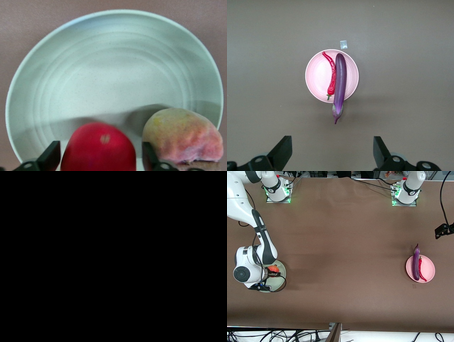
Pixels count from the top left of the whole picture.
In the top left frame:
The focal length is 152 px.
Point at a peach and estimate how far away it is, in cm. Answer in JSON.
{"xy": [182, 137], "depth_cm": 13.0}
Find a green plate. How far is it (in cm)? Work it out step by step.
Position in the image: (104, 62)
Opposite edges: (15, 74), (222, 112)
Span in pixels = sqrt((222 - 15)**2 + (112 - 74)**2) = 210 px
Physical span ~ 21.3 cm
Distance = focal length * physical span / span in pixels = 152 * 21.3 / 210 = 15.4 cm
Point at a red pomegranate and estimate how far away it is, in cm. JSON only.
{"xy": [97, 153], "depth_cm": 12.8}
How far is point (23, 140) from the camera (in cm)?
16.0
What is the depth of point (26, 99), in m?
0.151
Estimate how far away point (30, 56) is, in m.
0.128
